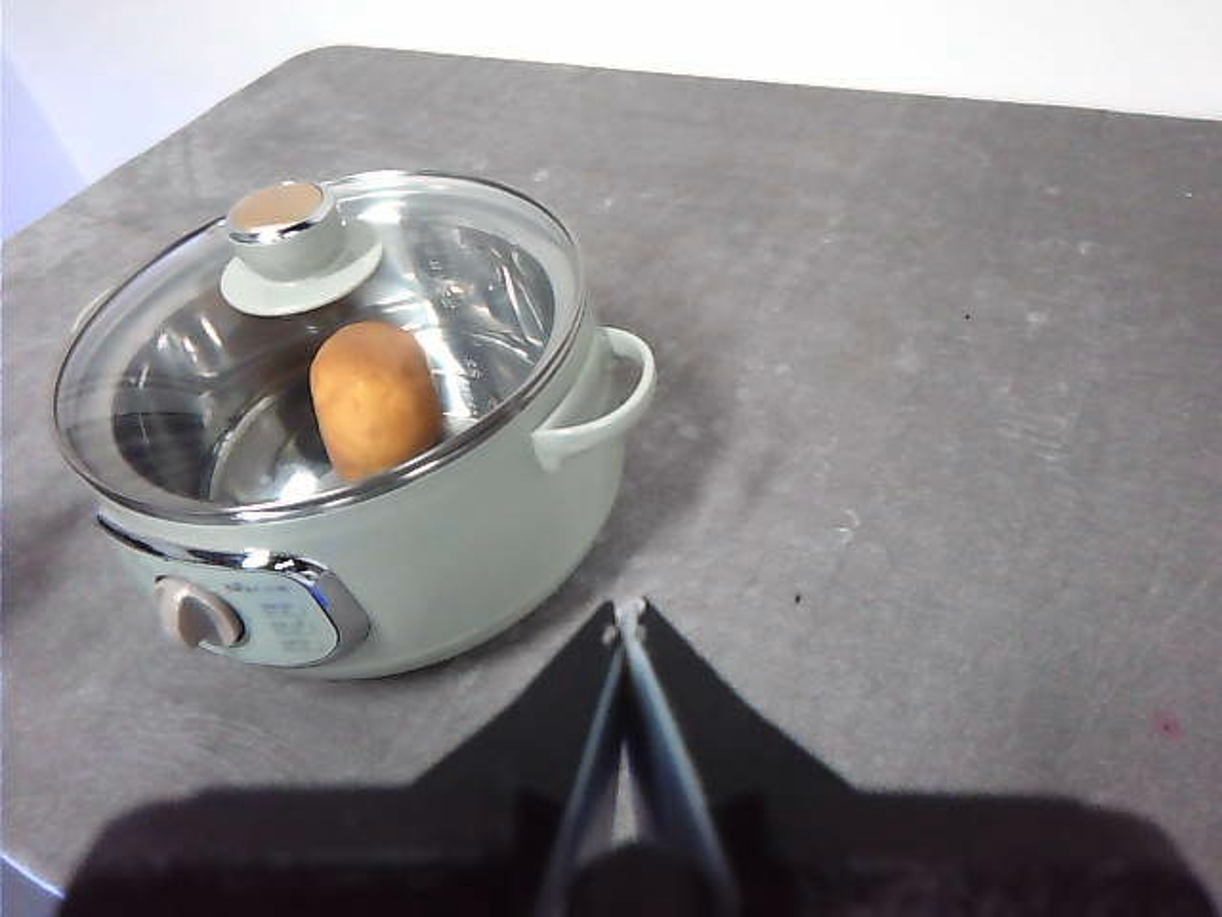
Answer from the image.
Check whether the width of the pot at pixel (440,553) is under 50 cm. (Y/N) Y
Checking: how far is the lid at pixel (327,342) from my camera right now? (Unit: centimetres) I'd say 42.6 cm.
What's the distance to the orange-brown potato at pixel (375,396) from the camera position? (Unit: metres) Looks like 0.407 m.
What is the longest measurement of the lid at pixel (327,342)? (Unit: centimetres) Probably 23.5 cm.
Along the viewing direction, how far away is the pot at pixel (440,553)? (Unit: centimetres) The pot at pixel (440,553) sits about 35.0 cm away.
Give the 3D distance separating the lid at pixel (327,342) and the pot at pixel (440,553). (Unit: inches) Roughly 5.6 in in a straight line.
